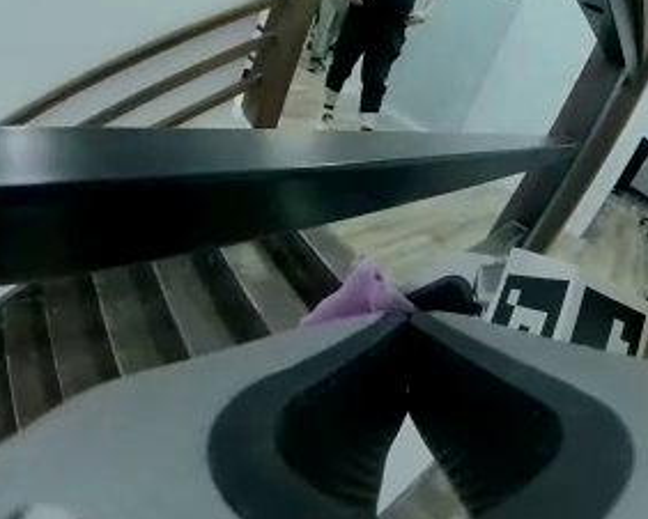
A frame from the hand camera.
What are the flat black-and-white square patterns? Printed fiducial markers.
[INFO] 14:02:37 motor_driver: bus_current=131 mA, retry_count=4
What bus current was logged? 131 mA.
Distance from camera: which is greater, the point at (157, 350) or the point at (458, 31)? The point at (458, 31).
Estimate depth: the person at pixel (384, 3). Roughly 1.7m.
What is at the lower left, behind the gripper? It is a set of dark slats that look like stair treads.
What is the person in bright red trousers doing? The trousers are black, not red; the person is standing.
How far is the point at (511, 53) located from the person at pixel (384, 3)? Somewhere around 1.2m.
